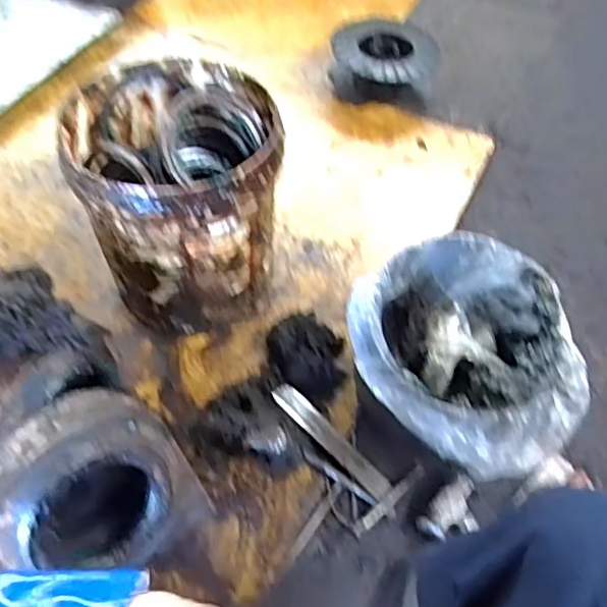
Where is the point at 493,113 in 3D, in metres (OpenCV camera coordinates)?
(0.460, -0.460, 1.419)

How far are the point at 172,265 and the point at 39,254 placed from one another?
0.423 meters

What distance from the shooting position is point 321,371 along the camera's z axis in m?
0.952

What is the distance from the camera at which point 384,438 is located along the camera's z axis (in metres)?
0.928

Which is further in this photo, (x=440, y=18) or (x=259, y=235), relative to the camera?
(x=440, y=18)

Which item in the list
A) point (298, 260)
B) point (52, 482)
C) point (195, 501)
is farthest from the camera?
point (298, 260)

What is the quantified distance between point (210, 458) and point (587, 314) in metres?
0.751

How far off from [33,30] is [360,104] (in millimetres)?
825

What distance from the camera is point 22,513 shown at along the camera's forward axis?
24.32 inches

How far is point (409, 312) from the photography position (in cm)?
92.1

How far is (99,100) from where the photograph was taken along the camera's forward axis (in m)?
0.883

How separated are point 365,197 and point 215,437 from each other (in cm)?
62.4

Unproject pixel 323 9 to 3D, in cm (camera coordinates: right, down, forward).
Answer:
(5.6, -83.1, 165.8)

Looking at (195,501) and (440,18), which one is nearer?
(195,501)

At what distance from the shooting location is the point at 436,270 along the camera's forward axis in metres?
0.933

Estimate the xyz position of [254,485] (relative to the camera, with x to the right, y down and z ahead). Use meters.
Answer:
(-0.073, 0.269, 0.869)

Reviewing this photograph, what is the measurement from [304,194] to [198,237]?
0.470 metres

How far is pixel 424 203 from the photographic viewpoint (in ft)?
4.108

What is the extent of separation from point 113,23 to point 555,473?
142.7 cm

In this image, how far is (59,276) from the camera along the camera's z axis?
42.92 inches

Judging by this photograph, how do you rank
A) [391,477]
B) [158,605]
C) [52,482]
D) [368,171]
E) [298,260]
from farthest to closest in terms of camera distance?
[368,171]
[298,260]
[391,477]
[52,482]
[158,605]

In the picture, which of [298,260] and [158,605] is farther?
[298,260]

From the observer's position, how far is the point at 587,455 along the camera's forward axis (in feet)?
3.111
